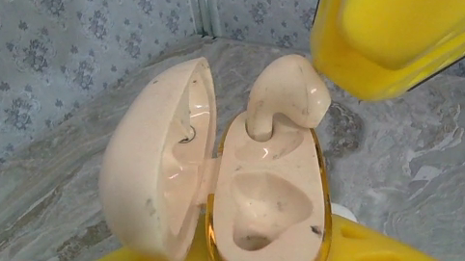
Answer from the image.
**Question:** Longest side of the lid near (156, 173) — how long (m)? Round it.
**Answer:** 0.04

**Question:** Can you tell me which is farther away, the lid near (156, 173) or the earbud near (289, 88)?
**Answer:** earbud

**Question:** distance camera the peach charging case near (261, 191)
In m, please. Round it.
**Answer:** 0.07

